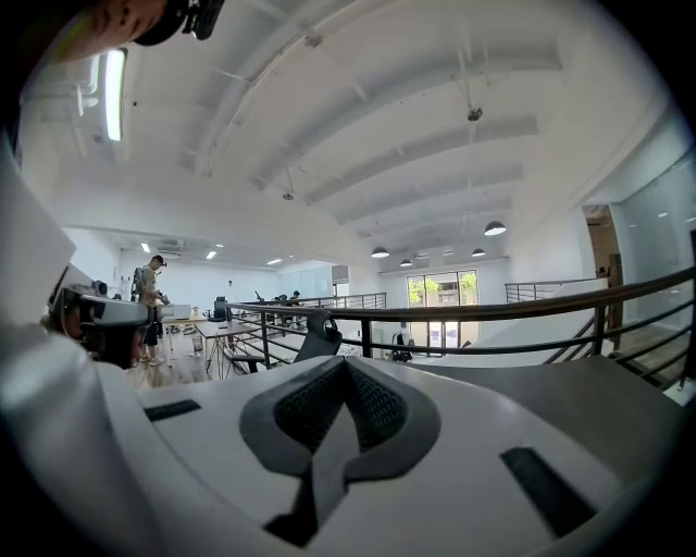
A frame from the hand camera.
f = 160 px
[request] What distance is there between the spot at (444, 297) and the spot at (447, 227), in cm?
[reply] about 282.8 centimetres
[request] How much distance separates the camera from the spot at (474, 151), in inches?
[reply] about 92.2 inches
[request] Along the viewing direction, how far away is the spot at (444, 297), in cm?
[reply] about 629.7 centimetres
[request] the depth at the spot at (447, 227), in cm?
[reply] about 553.2 centimetres
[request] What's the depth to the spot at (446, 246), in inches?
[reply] about 241.7 inches
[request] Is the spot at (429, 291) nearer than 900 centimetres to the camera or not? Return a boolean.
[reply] true
